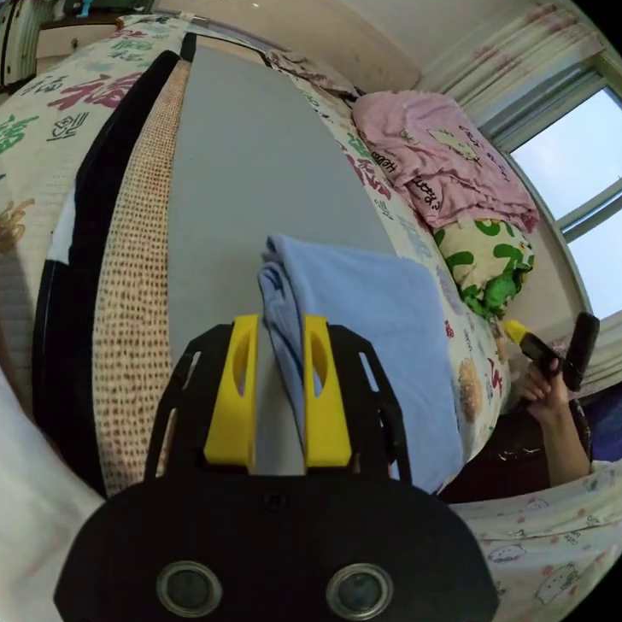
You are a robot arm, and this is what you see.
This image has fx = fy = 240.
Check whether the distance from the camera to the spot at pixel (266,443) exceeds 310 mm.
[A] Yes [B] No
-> B
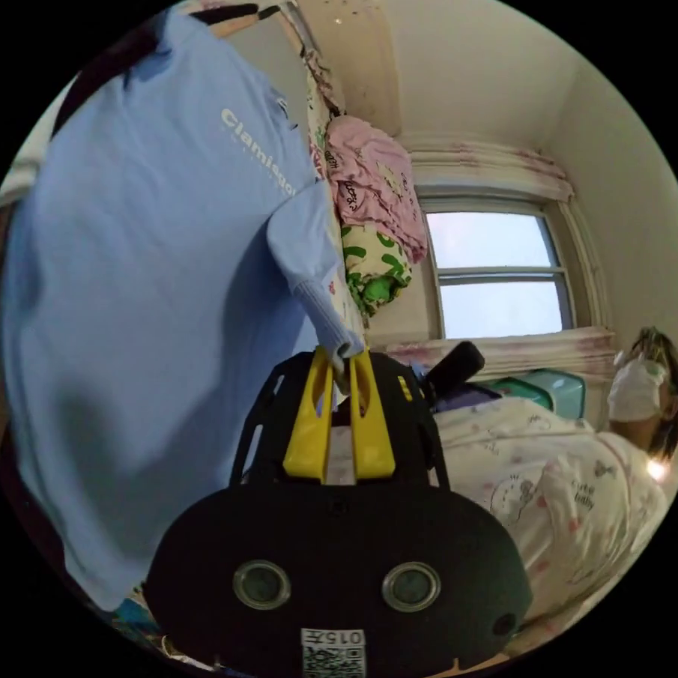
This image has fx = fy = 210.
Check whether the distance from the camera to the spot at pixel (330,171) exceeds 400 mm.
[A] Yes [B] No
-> A
